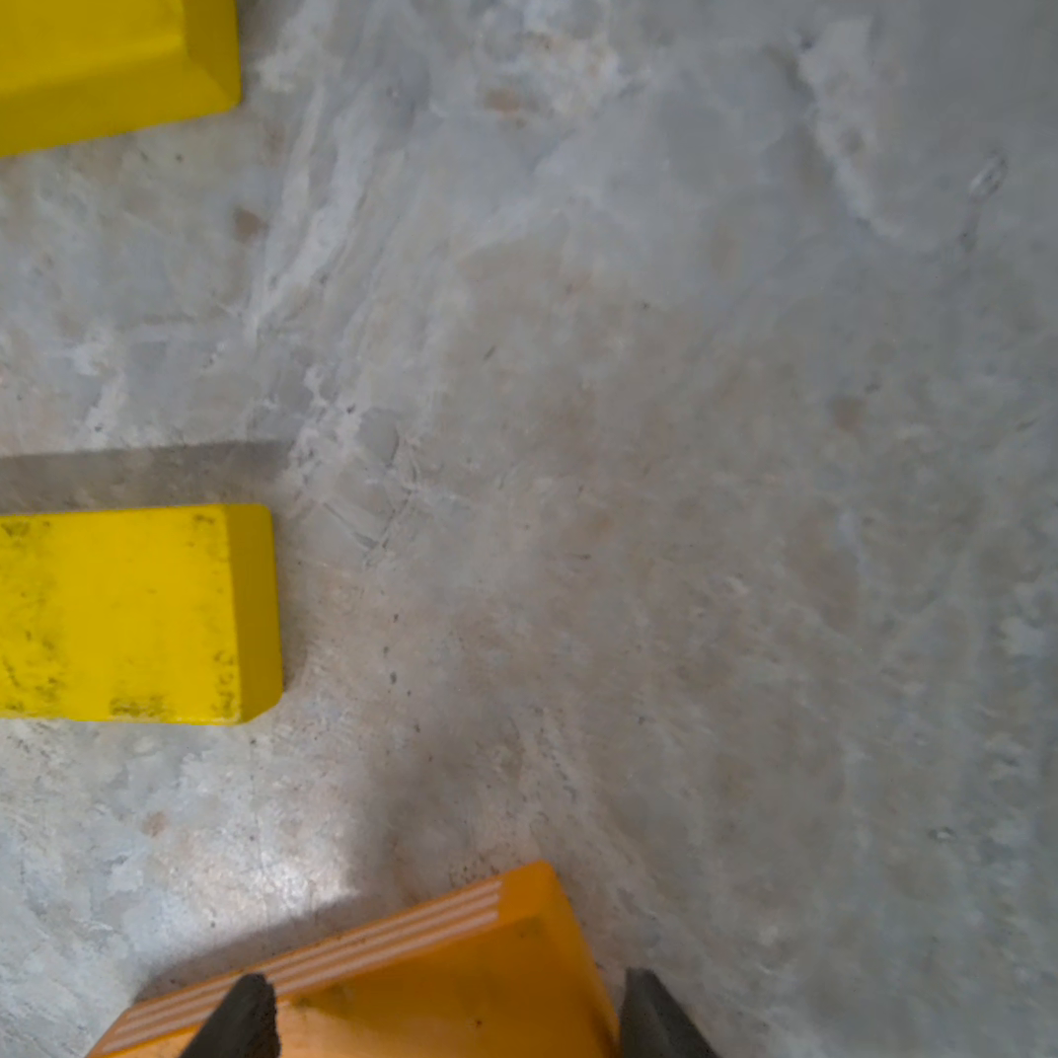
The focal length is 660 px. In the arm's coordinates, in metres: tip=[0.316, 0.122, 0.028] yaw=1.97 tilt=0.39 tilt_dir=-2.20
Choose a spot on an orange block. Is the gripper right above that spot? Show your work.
Orange block: pixel (418, 1019)
Spot straight below the gripper: (443, 996)
Error right in the picture ~ -0.004 m
Error up in the picture ~ -0.004 m
Picture right, in the arm's axes = (cos(yaw), sin(yaw)) = (cos(1.97), sin(1.97)) = (-0.389, 0.921)
Picture up, in the arm's axes = (-sin(yaw), cos(yaw)) = (-0.921, -0.389)
Move = error right * picture right + error up * picture up = -0.004 * (-0.389, 0.921) + (-0.004) * (-0.921, -0.389) = (0.005, -0.002) m
New position = tip + move = (0.316, 0.122) + (0.005, -0.002) = (0.321, 0.120) m
Length of the move = sqrt(0.005**2 + (-0.002)**2) = 0.005 m
Lined up (within 0.02 m)? 0.005 < 0.02, so yes
